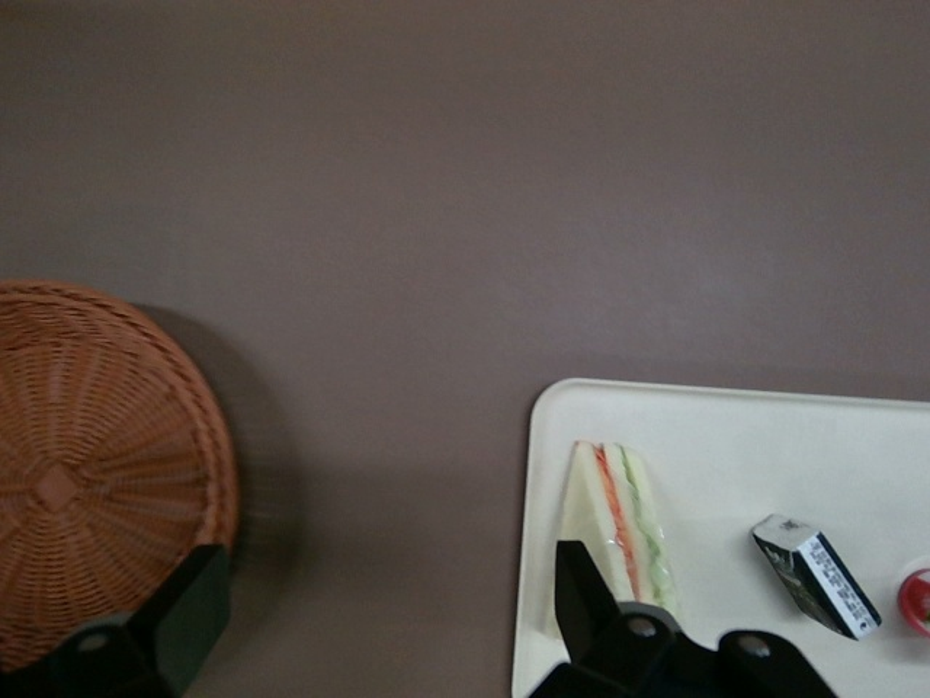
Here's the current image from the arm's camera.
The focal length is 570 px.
Question: I need to know whether the tray at <756, 436> is less than 90 centimetres from the hand's fingertips. (yes/no)
Answer: Yes.

